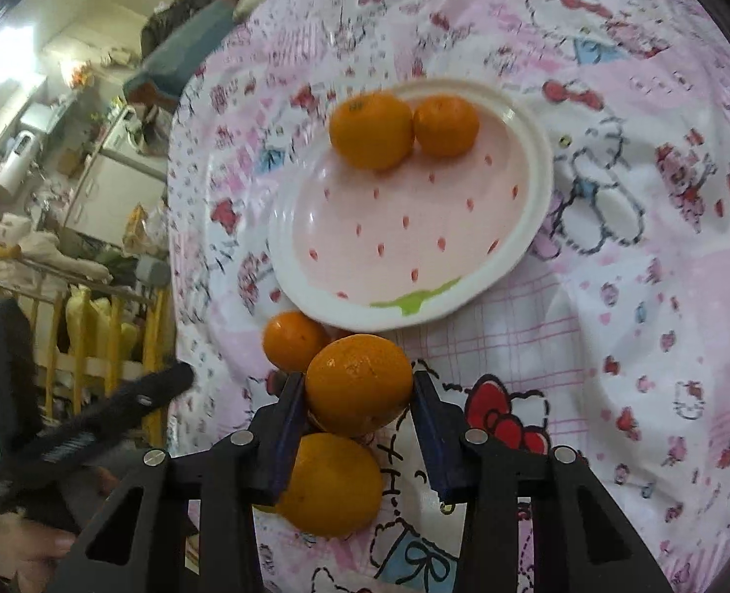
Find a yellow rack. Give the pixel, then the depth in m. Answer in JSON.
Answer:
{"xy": [109, 339], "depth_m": 1.159}

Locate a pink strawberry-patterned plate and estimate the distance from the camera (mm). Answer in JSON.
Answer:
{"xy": [281, 270], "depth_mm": 202}

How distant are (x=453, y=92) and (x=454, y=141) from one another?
0.169 ft

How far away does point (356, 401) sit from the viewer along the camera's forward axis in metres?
0.10

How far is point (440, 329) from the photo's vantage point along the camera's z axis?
15.7 cm

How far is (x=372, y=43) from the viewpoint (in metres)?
0.24

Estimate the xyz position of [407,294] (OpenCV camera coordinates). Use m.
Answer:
(0.024, -0.001, 0.169)

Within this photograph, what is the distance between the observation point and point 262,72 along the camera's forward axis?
34.9 centimetres

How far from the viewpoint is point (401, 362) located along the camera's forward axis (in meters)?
0.11

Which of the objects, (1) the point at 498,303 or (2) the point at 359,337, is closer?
(2) the point at 359,337

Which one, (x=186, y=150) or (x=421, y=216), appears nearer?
(x=421, y=216)

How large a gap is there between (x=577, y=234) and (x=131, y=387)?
241mm

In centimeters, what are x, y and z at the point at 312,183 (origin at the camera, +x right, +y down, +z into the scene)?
(-4.3, -9.3, 23.6)

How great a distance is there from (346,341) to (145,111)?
108.2 cm

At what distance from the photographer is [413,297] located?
162 mm

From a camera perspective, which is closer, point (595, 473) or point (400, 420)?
point (595, 473)

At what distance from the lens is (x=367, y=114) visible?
174mm

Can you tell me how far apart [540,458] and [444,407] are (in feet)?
0.12

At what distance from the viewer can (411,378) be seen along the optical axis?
10.9 cm
